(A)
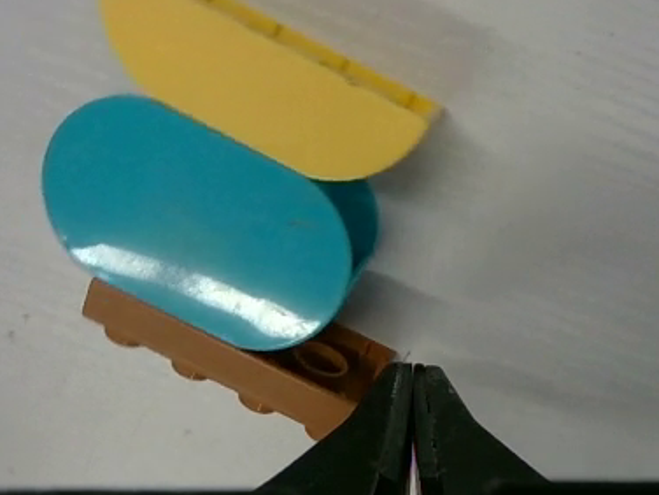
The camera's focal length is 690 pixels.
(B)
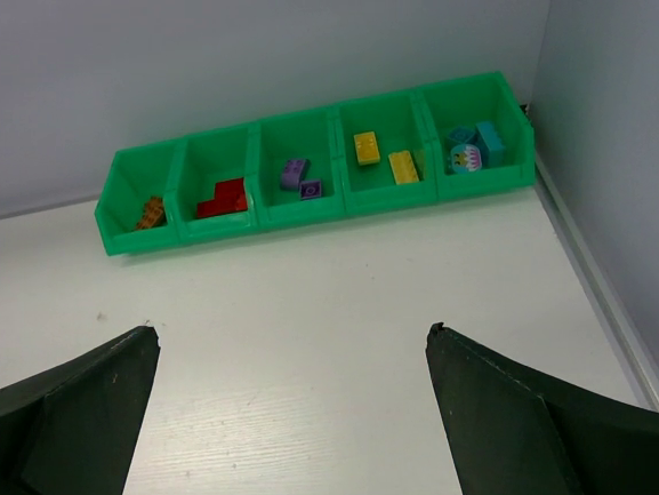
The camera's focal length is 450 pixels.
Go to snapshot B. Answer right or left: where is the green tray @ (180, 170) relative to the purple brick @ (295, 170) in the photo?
Left
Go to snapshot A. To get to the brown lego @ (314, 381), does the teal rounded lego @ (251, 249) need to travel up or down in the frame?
Down
